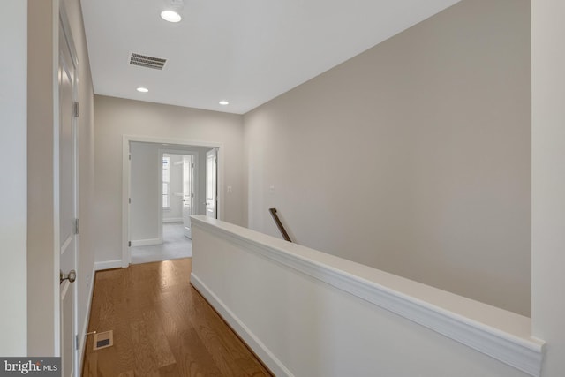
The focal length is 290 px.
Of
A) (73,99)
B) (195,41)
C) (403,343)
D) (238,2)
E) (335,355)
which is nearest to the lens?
(403,343)

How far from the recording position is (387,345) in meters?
1.14

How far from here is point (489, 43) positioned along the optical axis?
1.96m

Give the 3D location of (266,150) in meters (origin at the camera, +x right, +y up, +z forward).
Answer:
(-0.27, 0.63, 4.76)

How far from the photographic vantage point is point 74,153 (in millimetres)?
1822

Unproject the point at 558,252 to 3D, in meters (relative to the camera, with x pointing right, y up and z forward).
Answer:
(0.69, -0.16, 0.72)

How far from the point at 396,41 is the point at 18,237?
9.52 feet

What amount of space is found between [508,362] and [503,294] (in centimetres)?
139

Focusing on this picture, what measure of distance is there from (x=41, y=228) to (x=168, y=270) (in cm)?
385

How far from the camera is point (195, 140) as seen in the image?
5.02 meters

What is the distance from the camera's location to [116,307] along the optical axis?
3.04 metres

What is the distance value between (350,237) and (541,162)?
2.42 meters

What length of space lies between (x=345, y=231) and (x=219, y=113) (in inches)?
133

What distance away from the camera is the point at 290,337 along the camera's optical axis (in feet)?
5.70

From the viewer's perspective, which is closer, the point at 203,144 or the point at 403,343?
the point at 403,343

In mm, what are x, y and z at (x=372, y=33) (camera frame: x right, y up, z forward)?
(818, 1397, 2592)

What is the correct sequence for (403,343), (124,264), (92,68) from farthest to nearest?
1. (124,264)
2. (92,68)
3. (403,343)

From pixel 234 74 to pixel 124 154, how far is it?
2263 mm

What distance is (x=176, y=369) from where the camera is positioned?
2.02 metres

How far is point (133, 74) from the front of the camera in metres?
3.53

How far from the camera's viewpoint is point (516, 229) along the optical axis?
1.84m

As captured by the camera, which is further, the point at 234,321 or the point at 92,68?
the point at 92,68

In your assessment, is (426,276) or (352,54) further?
(352,54)
